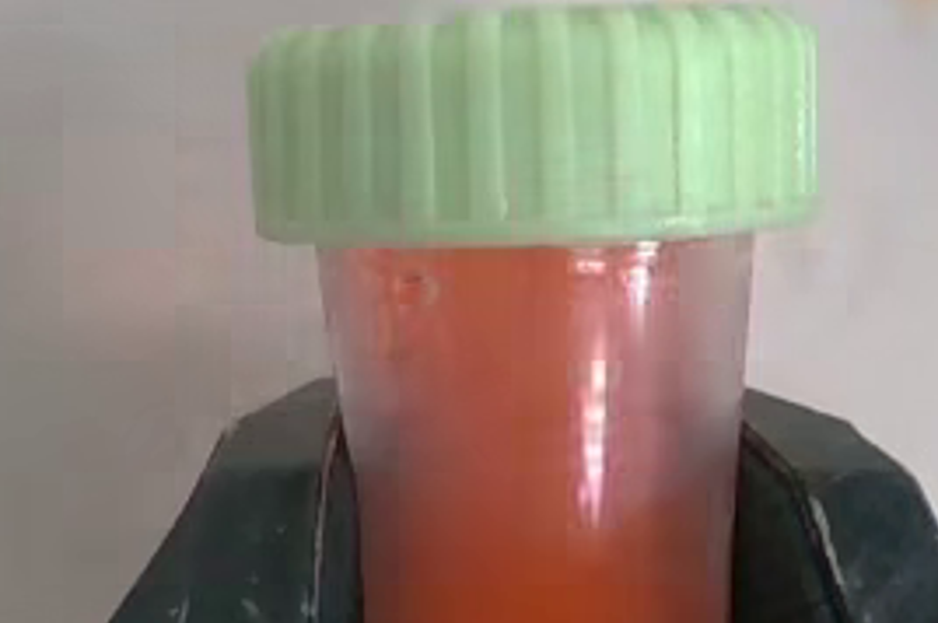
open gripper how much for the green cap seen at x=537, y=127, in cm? Roughly 1.3 cm.
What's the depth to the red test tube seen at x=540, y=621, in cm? The camera is 7.7 cm from the red test tube seen at x=540, y=621.
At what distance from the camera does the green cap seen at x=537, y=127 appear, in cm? Estimated at 7.3 cm.
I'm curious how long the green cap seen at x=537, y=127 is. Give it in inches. Around 1.3 in long.
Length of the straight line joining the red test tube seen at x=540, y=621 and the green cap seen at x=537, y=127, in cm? Around 2.7 cm.
